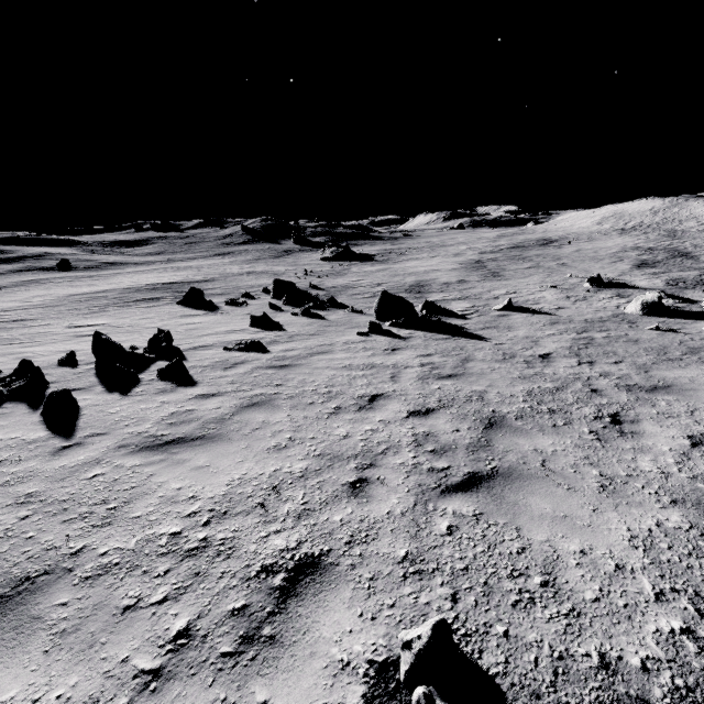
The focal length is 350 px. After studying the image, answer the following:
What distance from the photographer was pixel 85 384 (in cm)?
764

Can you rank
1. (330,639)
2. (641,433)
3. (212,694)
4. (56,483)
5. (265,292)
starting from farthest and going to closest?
(265,292), (641,433), (56,483), (330,639), (212,694)

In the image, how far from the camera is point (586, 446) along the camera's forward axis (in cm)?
509

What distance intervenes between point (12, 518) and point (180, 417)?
99.8 inches

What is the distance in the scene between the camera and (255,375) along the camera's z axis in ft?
26.8

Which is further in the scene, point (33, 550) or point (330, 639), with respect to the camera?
point (33, 550)

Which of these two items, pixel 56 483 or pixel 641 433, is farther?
pixel 641 433

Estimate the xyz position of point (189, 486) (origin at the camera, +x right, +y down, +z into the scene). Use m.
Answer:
(-1.85, 1.54, 4.02)

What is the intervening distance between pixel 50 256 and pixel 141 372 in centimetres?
7432

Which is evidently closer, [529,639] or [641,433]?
[529,639]

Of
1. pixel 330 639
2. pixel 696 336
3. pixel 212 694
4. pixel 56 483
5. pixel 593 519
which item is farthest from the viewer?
pixel 696 336

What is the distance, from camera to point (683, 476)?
437 centimetres

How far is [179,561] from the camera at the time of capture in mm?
2984

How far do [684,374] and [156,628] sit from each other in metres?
10.8

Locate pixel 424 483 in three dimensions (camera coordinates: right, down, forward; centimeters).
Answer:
(85, 155, 414)

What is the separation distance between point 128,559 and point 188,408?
138 inches

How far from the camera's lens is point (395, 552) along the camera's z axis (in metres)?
3.11

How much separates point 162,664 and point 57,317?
23.2 m

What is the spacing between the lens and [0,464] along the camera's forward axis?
447 cm

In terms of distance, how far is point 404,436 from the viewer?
17.3 ft

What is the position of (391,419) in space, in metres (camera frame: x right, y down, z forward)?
(0.65, 1.12, 5.82)

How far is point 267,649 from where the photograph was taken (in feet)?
7.52

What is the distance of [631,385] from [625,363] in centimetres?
194
